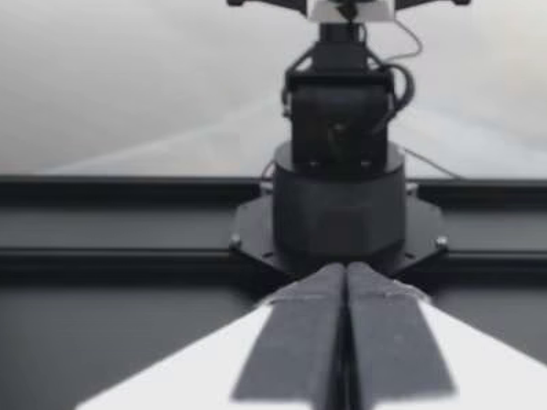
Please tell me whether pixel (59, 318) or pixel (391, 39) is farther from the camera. pixel (391, 39)
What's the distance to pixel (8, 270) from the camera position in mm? 827 millimeters
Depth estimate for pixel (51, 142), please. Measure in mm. 1042 millimeters
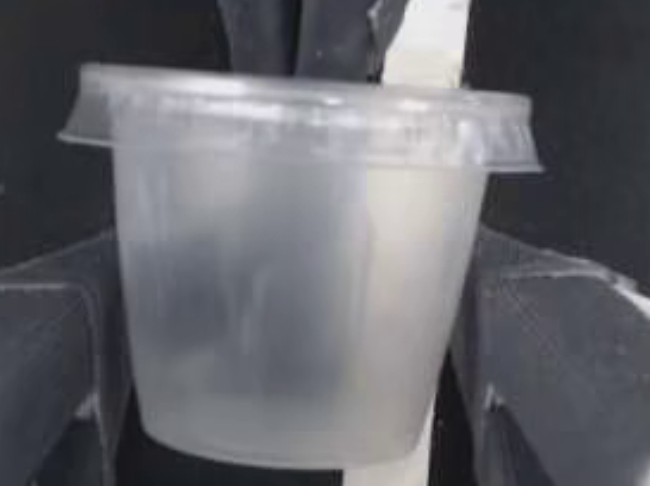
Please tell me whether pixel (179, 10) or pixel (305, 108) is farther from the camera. pixel (179, 10)
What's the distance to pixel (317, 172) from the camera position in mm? 104 millimeters
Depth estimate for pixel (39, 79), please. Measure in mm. 163 millimeters
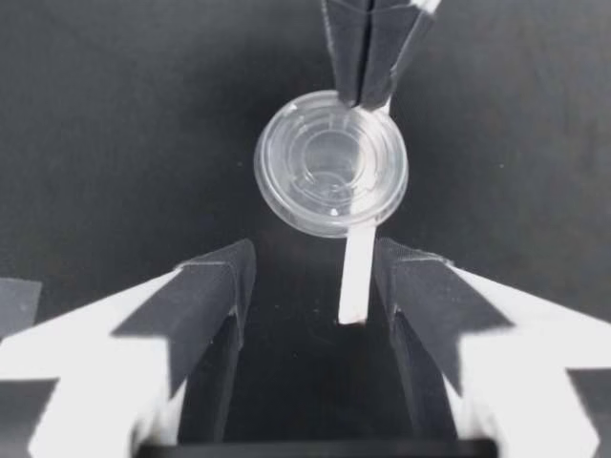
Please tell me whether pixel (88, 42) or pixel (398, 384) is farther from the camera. pixel (88, 42)
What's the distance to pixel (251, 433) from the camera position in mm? 181 millimeters
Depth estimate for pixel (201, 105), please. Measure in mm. 213 millimeters
